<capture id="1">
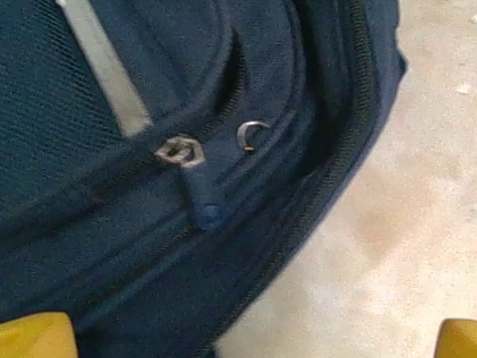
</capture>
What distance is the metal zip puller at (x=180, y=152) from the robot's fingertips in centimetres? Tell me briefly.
Approximately 8.7 centimeters.
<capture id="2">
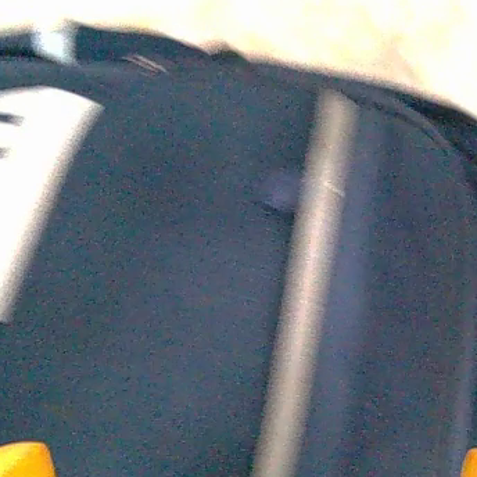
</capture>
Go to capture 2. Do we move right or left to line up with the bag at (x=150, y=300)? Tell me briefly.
Left, I think.
